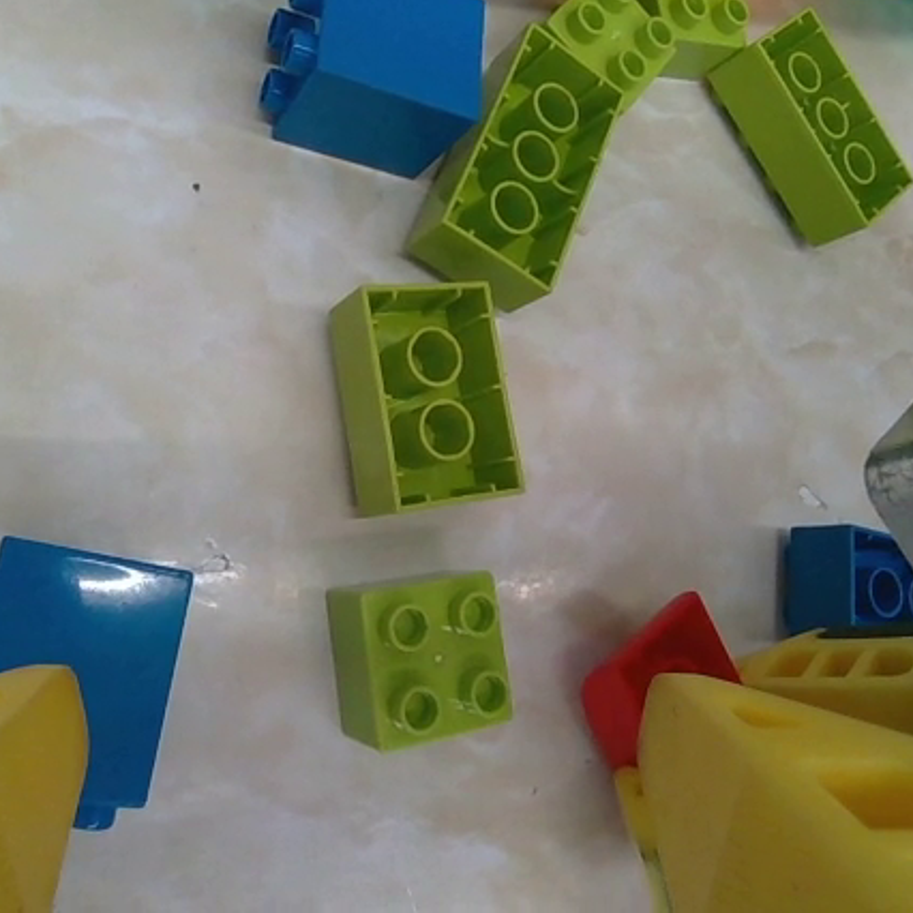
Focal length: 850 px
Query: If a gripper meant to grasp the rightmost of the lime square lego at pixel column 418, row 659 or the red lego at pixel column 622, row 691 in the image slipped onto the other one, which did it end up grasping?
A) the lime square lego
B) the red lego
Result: A) the lime square lego
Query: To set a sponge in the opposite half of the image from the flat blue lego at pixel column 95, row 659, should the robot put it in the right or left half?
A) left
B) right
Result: B) right
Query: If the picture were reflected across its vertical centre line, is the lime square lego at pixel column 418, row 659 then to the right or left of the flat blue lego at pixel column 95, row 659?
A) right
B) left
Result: B) left
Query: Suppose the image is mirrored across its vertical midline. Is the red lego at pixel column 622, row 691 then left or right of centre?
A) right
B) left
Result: B) left
